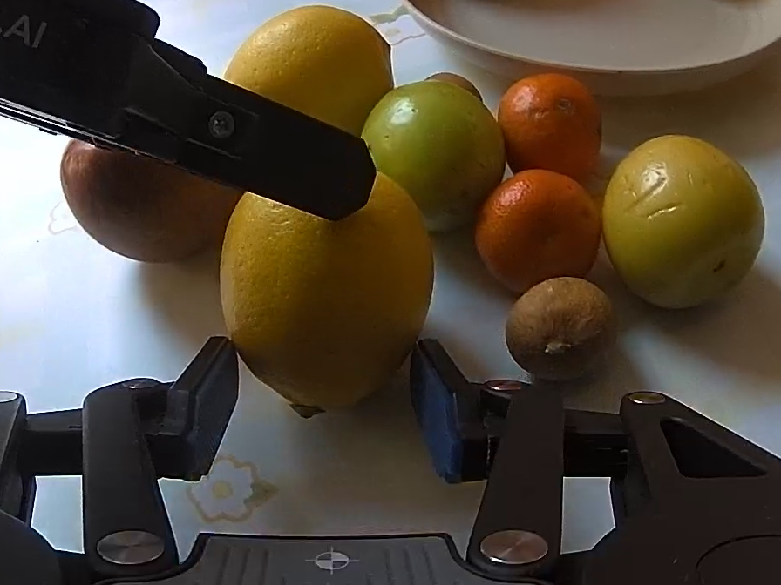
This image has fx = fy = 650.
(1) I need the beige plate seen at (607, 14) at the yellowish fruit seen at (327, 305). Do I move it left or right in the picture?
Solution: left
(2) Check this for me: is the yellowish fruit seen at (327, 305) wider than 3 centimetres? Reply YES or NO.
Solution: YES
(3) The yellowish fruit seen at (327, 305) is staying where it is; to get the beige plate seen at (607, 14) there, must it go farther from the camera or closer to it?
Solution: closer
(4) In the image, should the beige plate seen at (607, 14) move up or down to reach the yellowish fruit seen at (327, 305)?
Solution: down
